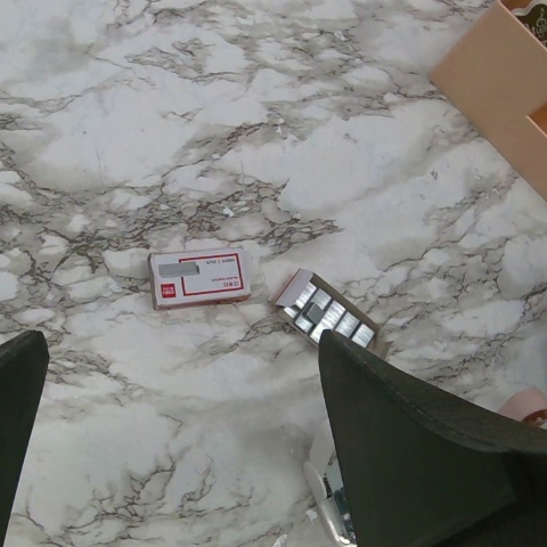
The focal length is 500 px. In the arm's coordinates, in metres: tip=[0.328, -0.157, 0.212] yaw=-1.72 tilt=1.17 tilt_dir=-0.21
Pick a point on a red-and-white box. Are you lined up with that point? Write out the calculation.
Red-and-white box: at (198, 278)
Going straight down, the gripper lands at: (144, 391)
Gap right in the image ≈ 0.034 m
Gap up in the image ≈ 0.076 m
Image right, in the arm's axes = (cos(yaw), sin(yaw)) = (cos(-1.72), sin(-1.72)) = (-0.149, -0.989)
Image up, in the arm's axes = (-sin(yaw), cos(yaw)) = (0.989, -0.149)
Move = gap right × image right + gap up × image up = 0.034 × (-0.149, -0.989) + 0.076 × (0.989, -0.149) = (0.070, -0.045) m
Goal = tip + move = (0.328, -0.157) + (0.070, -0.045) = (0.398, -0.202) m
Distance to move = √(0.070² + (-0.045)²) = 0.083 m
Lined up (within 0.02 m)? 0.083 ≥ 0.02, so no
